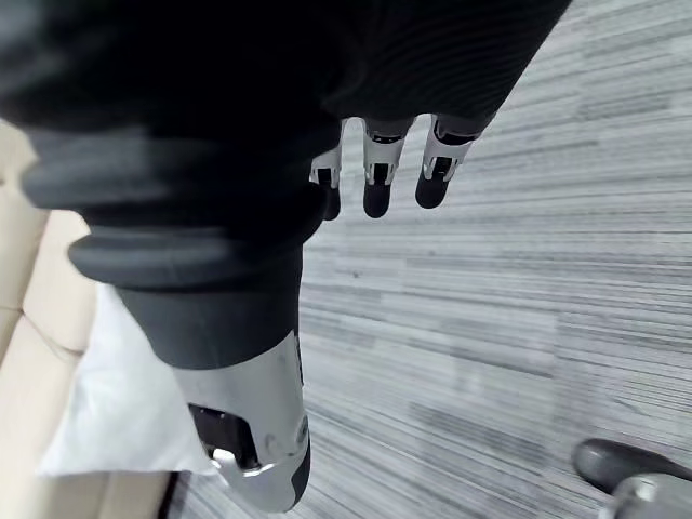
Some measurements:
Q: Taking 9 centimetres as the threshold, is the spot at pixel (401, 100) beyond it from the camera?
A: No.
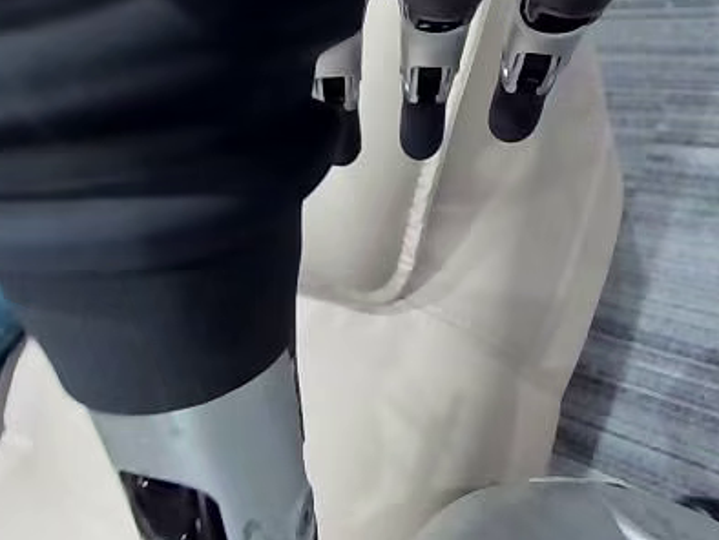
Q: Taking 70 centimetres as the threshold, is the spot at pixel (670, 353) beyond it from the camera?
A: No.
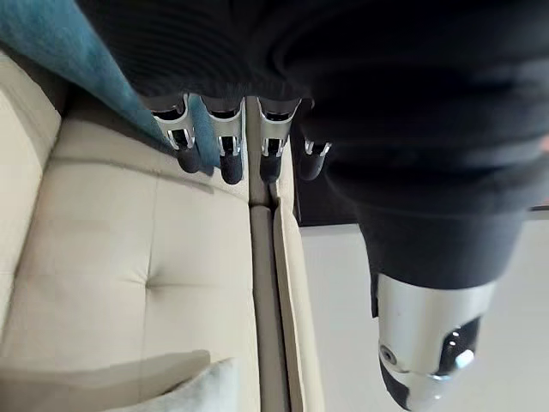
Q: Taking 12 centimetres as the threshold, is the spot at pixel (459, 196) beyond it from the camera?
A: No.
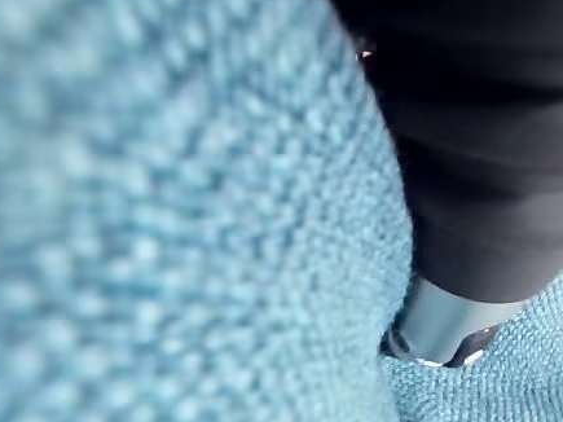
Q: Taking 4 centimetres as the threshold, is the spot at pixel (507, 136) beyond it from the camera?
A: Yes.
